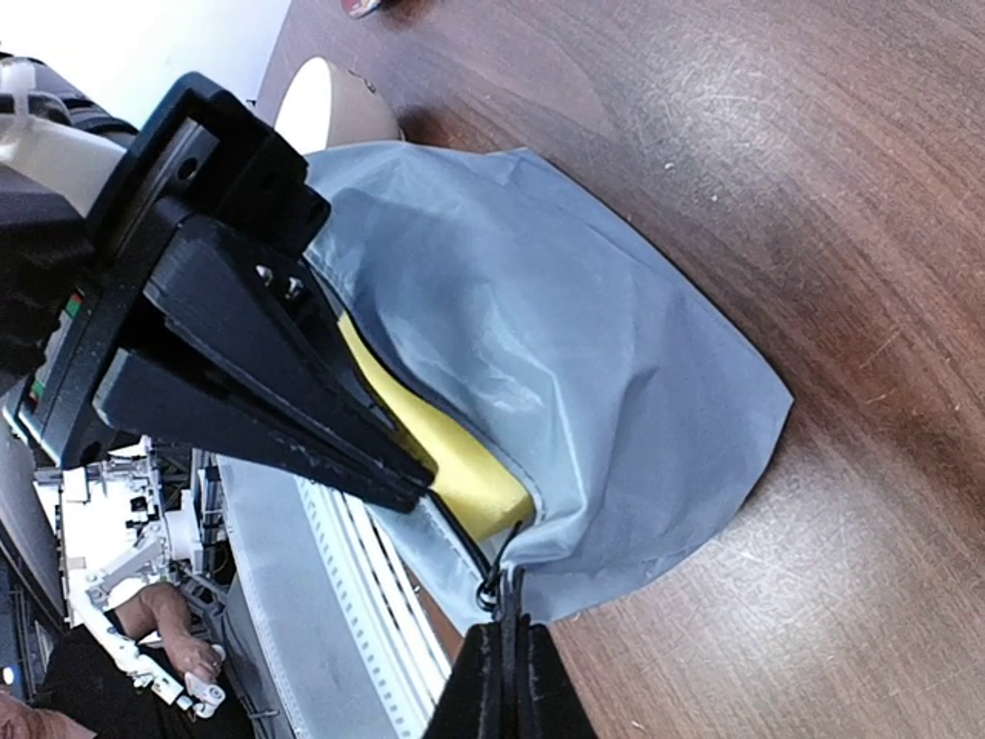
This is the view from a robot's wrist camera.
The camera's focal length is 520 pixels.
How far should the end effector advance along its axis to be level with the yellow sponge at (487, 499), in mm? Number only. 32
